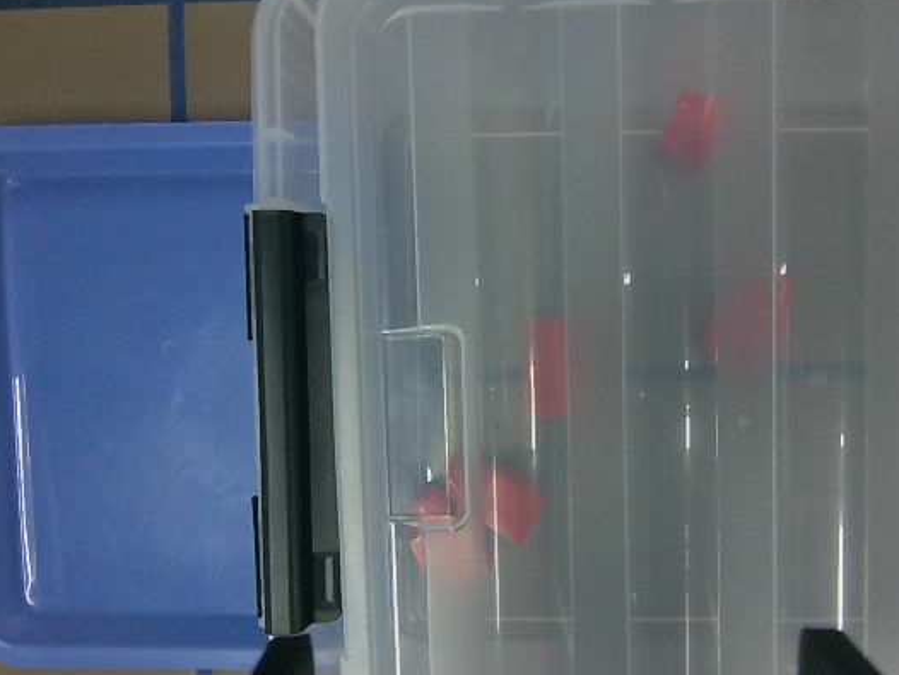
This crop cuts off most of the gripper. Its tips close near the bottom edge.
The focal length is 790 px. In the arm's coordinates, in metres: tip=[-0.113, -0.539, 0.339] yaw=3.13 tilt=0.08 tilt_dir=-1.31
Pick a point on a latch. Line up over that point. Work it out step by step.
Latch: pixel (287, 412)
Going straight down, the gripper lands at: (527, 437)
Error right in the picture ~ -0.100 m
Error up in the picture ~ 0.034 m
Picture right, in the arm's axes = (cos(yaw), sin(yaw)) = (cos(3.13), sin(3.13)) = (-1.000, 0.012)
Picture up, in the arm's axes = (-sin(yaw), cos(yaw)) = (-0.012, -1.000)
Move = error right * picture right + error up * picture up = -0.100 * (-1.000, 0.012) + 0.034 * (-0.012, -1.000) = (0.100, -0.035) m
Target = tip + move = (-0.113, -0.539) + (0.100, -0.035) = (-0.013, -0.574) m
Distance to move = sqrt(0.100**2 + (-0.035)**2) = 0.106 m
Lined up before moving (within 0.02 m)? 0.106 >= 0.02, so no
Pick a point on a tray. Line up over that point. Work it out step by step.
Tray: pixel (108, 395)
Going straight down, the gripper lands at: (527, 437)
Error right in the picture ~ -0.265 m
Error up in the picture ~ 0.032 m
Picture right, in the arm's axes = (cos(yaw), sin(yaw)) = (cos(3.13), sin(3.13)) = (-1.000, 0.012)
Picture up, in the arm's axes = (-sin(yaw), cos(yaw)) = (-0.012, -1.000)
Move = error right * picture right + error up * picture up = -0.265 * (-1.000, 0.012) + 0.032 * (-0.012, -1.000) = (0.265, -0.035) m
Target = tip + move = (-0.113, -0.539) + (0.265, -0.035) = (0.152, -0.574) m
Distance to move = sqrt(0.265**2 + (-0.035)**2) = 0.267 m
Lined up before moving (within 0.02 m)? 0.267 >= 0.02, so no
